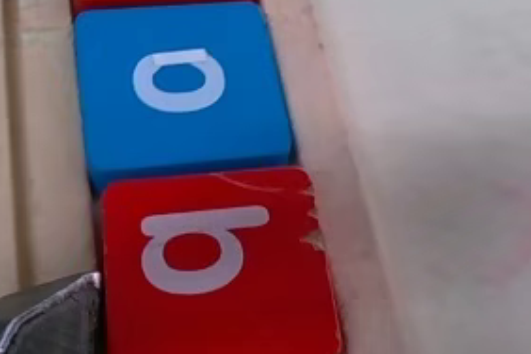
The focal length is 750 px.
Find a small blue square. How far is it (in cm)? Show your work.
Position in the image: (181, 95)
Edges: (81, 103), (276, 75)
Apparent size = √((276 - 81)² + (103 - 75)²) = 197 px
Physical size ≈ 3.1 cm
Depth = focal length × physical size / apparent size = 750 × 3.1 / 197 = 11.8 cm
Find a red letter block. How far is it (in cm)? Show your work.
Position in the image: (219, 296)
Edges: (106, 293), (326, 271)
Apparent size = √((326 - 106)² + (293 - 271)²) = 221 px
Physical size ≈ 3.0 cm
Depth = focal length × physical size / apparent size = 750 × 3.0 / 221 = 10.2 cm
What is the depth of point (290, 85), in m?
0.124
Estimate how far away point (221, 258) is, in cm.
10.2
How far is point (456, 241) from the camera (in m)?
0.116
